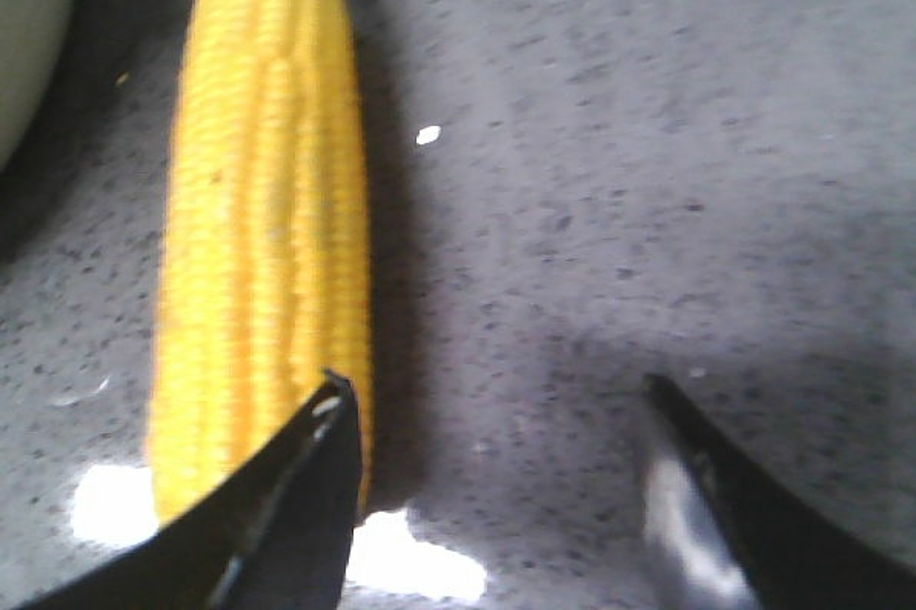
What left/right and up/down correction puts the corn dead ahead of the jaws? Give it in centimetres. Use a full sentence. Answer: For a straight-on approach to the corn, shift the end effector 4.9 centimetres left and 0.6 centimetres up.
How far in front of the end effector tip, along its axis, is the corn? Give it in centimetres. Use a full sentence. Answer: The forward distance from the fingertips along the gripper's axis to the corn is 4.9 centimetres.
